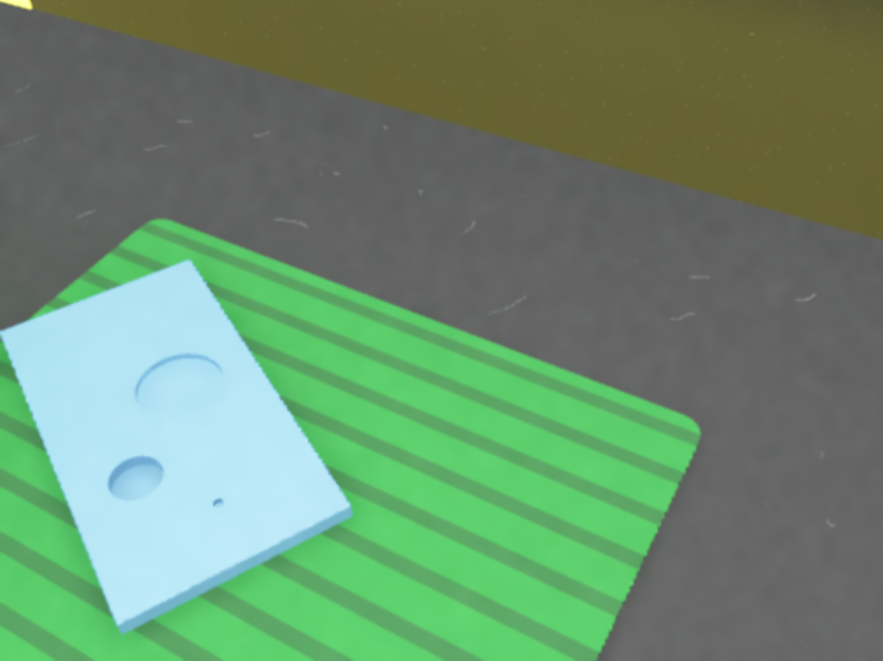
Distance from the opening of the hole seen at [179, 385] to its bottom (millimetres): 3
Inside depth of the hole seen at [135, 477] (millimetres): 7
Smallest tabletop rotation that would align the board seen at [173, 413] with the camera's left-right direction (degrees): 59
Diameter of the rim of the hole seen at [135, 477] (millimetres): 25
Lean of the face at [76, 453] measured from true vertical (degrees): 90
